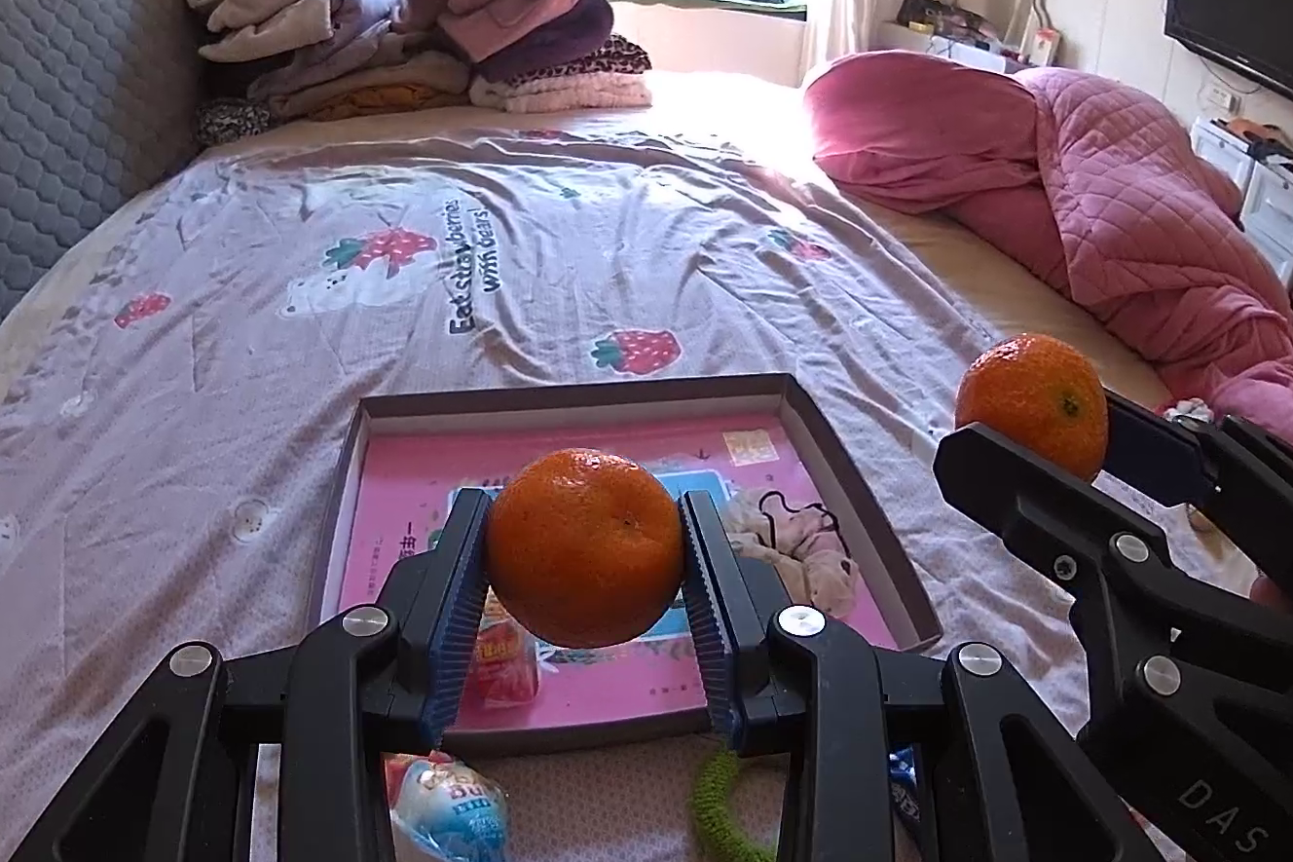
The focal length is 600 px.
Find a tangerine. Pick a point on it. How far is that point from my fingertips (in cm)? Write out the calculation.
Where the fingertips would meet: at (589, 508), depth ≈ 13.1 cm
Tangerine: at (584, 546), depth ≈ 9.7 cm
Ahead = object depth - fingertip depth = 9.7 - 13.1 = -3.4 cm
Right of the fingertips ≈ -0.1 cm
Down from the fingertips ≈ -0.2 cm
Total distance = √(ahead² + right² + down²) = √((-3.4)² + (-0.1)² + (-0.2)²) = 3.4 cm
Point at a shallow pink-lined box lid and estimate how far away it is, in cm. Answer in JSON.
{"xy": [853, 493], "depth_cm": 33.1}
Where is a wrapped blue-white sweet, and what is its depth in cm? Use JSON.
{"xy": [448, 819], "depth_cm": 15.7}
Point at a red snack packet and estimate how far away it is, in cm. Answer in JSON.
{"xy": [501, 668], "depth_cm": 22.7}
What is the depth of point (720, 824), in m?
0.178
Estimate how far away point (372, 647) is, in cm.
7.2
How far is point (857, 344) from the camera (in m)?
0.497
